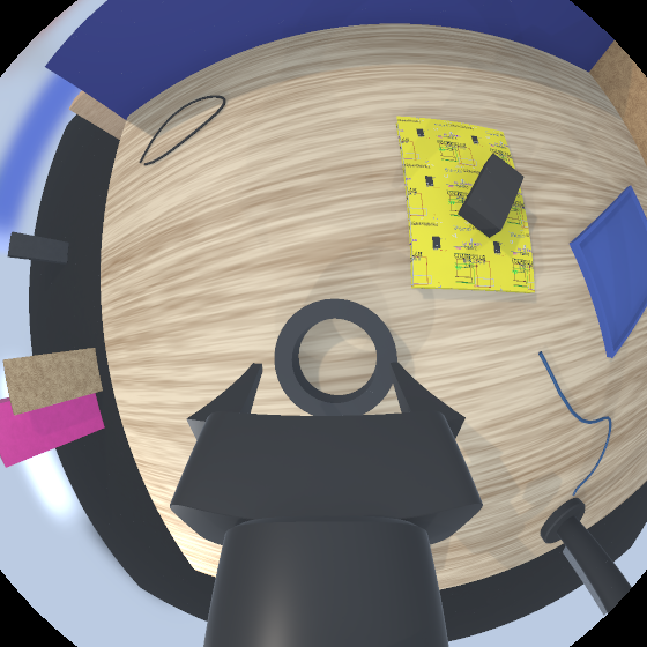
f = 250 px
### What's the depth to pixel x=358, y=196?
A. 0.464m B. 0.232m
B

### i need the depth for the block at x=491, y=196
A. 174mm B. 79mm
A

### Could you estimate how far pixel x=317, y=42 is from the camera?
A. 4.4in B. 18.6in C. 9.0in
C

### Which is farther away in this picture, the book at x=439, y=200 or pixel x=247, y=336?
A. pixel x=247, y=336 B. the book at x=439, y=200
A

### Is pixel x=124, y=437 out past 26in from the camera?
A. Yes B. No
A

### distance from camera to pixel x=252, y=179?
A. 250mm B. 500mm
A

